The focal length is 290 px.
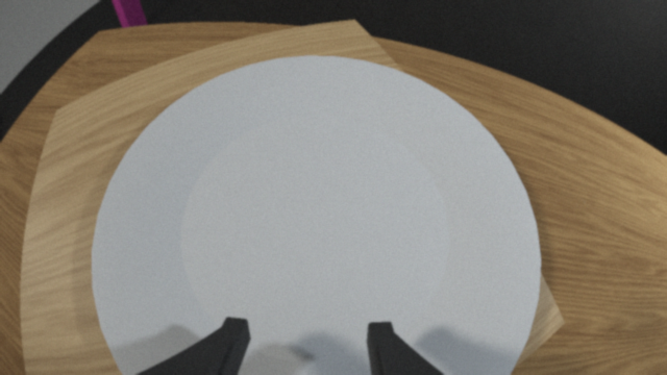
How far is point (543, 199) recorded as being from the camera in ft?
0.57

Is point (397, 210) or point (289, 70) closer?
point (397, 210)

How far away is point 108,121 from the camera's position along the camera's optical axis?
7.73 inches

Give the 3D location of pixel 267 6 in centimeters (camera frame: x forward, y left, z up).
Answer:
(54.0, 14.6, 39.9)

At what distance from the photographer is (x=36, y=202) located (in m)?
0.15

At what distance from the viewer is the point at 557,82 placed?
49.9 centimetres

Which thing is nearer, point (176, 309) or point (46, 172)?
point (176, 309)

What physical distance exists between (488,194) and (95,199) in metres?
0.27

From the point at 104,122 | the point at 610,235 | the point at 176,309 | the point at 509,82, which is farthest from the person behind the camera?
the point at 509,82

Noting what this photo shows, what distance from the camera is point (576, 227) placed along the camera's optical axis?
16.4 centimetres

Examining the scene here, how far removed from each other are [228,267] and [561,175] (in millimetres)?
254

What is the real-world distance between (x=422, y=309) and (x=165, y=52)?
0.33 metres

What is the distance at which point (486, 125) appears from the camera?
0.687 ft

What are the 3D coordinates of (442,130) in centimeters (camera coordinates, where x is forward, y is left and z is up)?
(18.5, -7.5, 3.9)

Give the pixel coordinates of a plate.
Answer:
(317, 225)

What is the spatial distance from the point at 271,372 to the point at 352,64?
0.21 metres

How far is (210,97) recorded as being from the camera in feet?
0.62

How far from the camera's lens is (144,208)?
0.476ft
